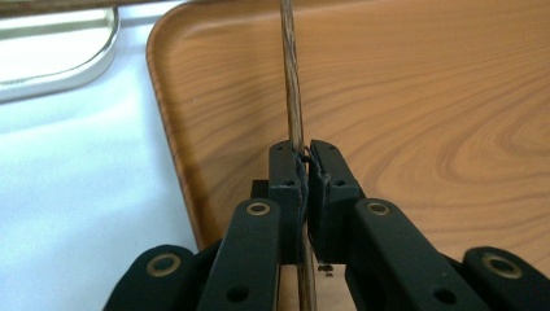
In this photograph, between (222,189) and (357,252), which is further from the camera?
(222,189)

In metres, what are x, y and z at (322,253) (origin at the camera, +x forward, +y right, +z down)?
(0.082, 0.014, 0.028)

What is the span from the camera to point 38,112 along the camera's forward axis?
4.89 inches

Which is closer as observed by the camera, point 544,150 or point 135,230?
point 135,230

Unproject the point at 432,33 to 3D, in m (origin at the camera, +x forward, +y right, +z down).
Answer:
(0.182, 0.103, -0.080)

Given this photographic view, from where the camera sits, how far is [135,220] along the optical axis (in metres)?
0.117

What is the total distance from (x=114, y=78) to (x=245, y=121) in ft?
0.220

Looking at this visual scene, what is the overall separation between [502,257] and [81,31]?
18.5cm

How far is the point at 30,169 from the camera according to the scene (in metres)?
0.116

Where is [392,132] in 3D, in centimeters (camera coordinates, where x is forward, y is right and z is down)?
(15.1, 6.3, -1.2)

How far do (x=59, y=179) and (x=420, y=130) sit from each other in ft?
0.581

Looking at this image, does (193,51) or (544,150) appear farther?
(544,150)

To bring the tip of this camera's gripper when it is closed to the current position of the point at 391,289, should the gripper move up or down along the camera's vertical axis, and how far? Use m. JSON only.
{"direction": "down", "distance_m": 0.018}

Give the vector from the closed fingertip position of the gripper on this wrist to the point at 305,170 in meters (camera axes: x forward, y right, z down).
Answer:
(-0.018, 0.001, -0.003)

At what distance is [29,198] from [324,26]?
0.169 m

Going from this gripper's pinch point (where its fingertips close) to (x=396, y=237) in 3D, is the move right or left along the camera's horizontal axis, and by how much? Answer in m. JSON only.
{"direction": "right", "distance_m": 0.017}

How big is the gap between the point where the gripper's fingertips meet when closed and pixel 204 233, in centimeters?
4.6

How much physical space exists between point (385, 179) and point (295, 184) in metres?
0.079

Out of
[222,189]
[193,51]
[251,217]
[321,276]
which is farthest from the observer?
[193,51]

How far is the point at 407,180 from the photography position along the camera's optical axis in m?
0.143

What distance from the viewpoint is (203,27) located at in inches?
5.86

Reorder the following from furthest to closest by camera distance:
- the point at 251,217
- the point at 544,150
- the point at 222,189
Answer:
the point at 544,150, the point at 222,189, the point at 251,217

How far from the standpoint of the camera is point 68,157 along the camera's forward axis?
0.396 ft

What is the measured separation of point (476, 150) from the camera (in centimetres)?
15.7

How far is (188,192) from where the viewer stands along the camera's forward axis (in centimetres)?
11.3

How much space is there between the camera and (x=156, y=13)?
152mm
